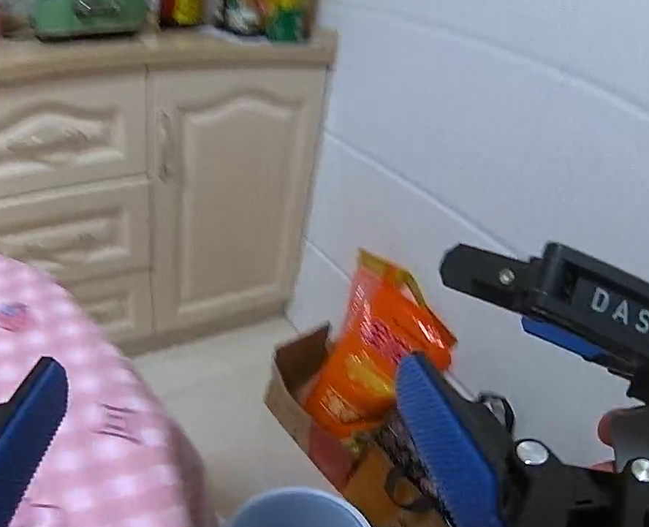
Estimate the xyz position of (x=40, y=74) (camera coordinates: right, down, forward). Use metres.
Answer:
(-0.463, -0.320, 0.594)

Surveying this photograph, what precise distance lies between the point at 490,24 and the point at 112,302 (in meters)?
0.955

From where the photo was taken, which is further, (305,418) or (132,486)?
(305,418)

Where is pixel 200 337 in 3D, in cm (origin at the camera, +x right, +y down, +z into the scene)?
(-33.5, 20.6, 119.5)

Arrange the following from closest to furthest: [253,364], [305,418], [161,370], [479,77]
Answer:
1. [479,77]
2. [305,418]
3. [161,370]
4. [253,364]

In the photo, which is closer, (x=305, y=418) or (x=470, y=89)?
(x=470, y=89)

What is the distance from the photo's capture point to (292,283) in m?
1.280

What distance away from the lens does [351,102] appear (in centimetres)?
93.1

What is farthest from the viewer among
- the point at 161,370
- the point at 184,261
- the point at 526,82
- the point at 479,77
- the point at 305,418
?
the point at 161,370

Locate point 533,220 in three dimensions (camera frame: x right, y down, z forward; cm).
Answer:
(33.7, -6.2, 66.4)

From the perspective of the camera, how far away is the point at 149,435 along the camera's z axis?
0.214 metres

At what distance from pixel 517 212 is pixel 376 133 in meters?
0.350

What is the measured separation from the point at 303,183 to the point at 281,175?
0.247 ft

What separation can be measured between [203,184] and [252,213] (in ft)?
0.523

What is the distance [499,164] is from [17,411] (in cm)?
73.4

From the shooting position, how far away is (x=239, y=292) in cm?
117.6

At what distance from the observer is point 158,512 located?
0.590ft

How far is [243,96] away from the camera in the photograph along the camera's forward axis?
2.812 ft

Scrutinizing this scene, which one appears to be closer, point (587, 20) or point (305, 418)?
point (587, 20)

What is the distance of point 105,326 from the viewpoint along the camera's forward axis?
97.3 centimetres

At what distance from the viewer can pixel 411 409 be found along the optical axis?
0.360 feet

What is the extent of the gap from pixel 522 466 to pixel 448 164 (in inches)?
29.64

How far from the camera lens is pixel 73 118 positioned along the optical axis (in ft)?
2.211
